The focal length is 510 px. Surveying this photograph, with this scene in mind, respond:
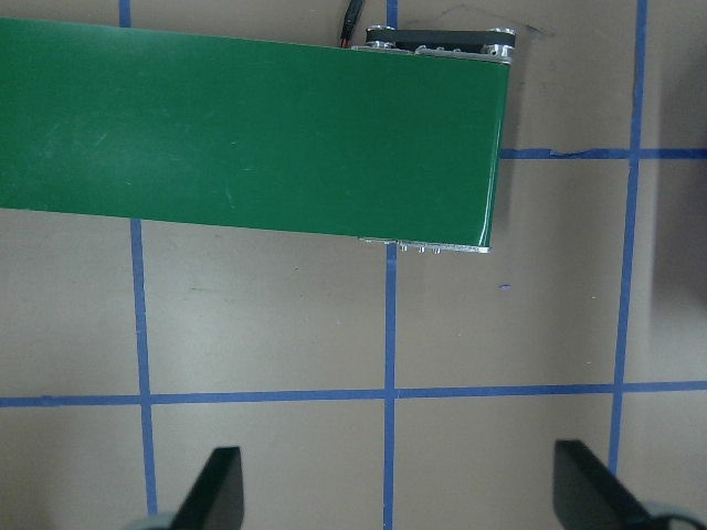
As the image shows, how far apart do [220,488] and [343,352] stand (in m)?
0.393

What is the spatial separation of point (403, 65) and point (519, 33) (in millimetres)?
146

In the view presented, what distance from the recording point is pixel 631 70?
0.489 metres

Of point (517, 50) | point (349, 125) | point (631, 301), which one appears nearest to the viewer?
point (349, 125)

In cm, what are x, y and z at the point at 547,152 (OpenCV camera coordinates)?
(18.2, -10.6, 49.6)

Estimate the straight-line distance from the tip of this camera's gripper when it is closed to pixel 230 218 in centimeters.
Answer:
30.3

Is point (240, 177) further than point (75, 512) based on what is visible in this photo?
No

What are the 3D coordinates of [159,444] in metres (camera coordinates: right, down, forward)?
(-0.204, 0.186, 0.518)

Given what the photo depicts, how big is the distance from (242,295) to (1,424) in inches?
10.88

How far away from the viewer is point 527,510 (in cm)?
54.7

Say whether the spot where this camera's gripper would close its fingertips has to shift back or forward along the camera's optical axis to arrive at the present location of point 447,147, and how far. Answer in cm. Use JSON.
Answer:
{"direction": "forward", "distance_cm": 26.3}

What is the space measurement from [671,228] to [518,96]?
0.205m

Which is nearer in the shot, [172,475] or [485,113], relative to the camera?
[485,113]

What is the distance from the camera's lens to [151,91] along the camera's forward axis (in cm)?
40.8

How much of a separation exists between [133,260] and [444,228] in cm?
29.7

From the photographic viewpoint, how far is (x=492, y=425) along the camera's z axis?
0.532 metres

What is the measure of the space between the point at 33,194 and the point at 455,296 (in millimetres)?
385

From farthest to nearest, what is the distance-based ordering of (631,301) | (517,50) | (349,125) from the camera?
1. (631,301)
2. (517,50)
3. (349,125)

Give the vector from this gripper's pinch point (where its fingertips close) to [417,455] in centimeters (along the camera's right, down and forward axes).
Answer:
(4.8, 14.2, 37.3)

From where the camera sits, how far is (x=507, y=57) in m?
0.418

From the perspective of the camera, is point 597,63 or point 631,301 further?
point 631,301

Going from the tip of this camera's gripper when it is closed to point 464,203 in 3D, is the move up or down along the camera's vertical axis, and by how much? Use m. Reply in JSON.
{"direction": "up", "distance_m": 0.109}

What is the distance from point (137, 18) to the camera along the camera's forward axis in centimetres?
46.2

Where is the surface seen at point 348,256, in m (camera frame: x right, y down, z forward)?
(-0.011, -0.005, 0.501)

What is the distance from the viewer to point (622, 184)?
0.504m

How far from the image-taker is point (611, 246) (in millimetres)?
512

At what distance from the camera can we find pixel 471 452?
21.05 inches
